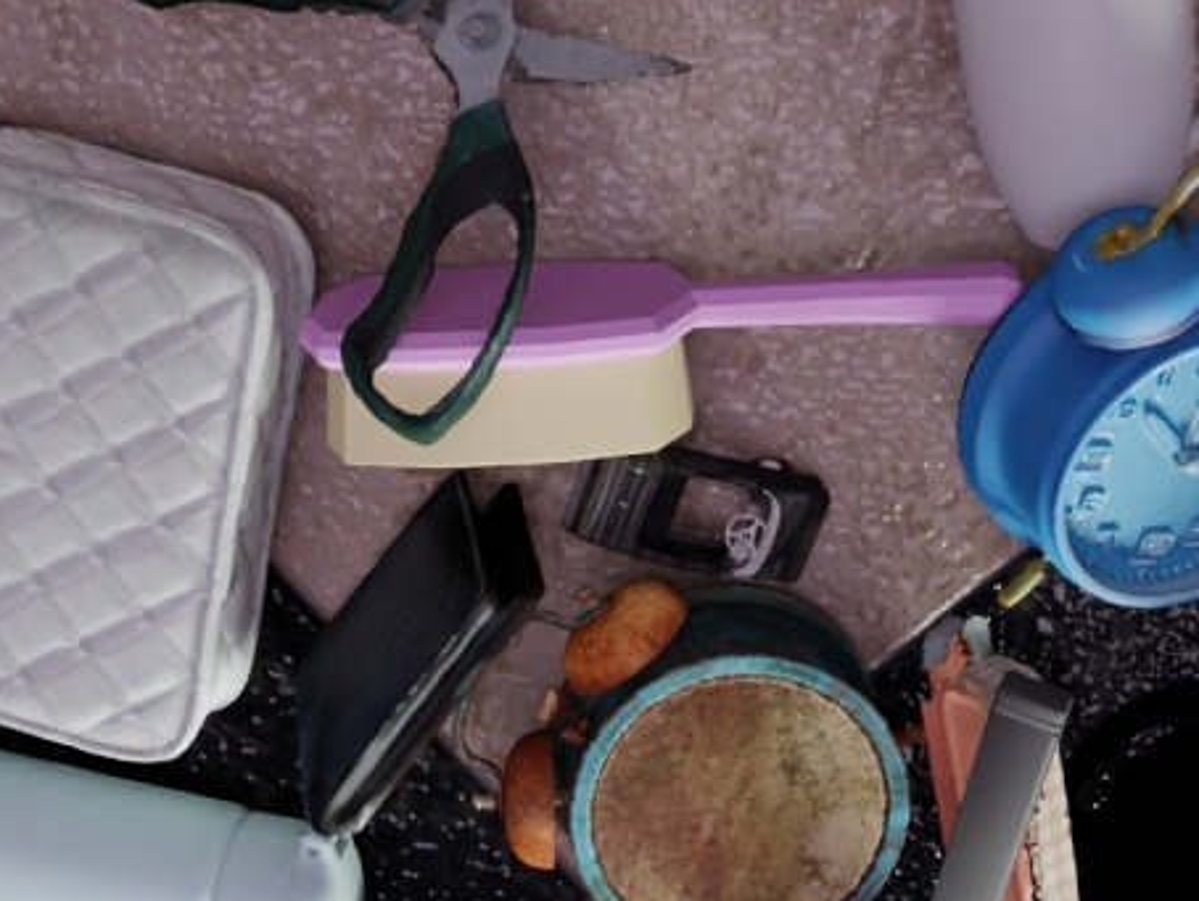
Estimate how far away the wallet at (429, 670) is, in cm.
81.5
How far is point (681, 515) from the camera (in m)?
0.787
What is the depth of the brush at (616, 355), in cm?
77.5
